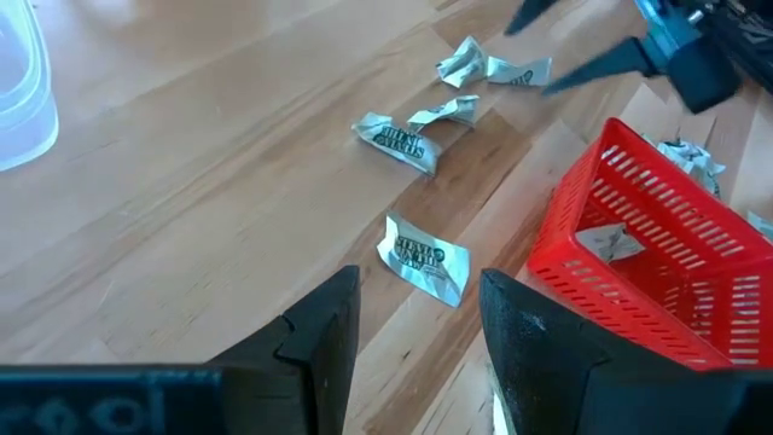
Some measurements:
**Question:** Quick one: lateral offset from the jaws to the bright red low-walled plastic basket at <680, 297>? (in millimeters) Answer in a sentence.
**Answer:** Laterally, the bright red low-walled plastic basket at <680, 297> lies away from the gripper tips by 203 millimeters to the right.

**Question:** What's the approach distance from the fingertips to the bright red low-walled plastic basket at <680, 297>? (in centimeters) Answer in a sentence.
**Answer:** For the fingertips to be even with the bright red low-walled plastic basket at <680, 297>, the arm must advance 15.2 centimeters.

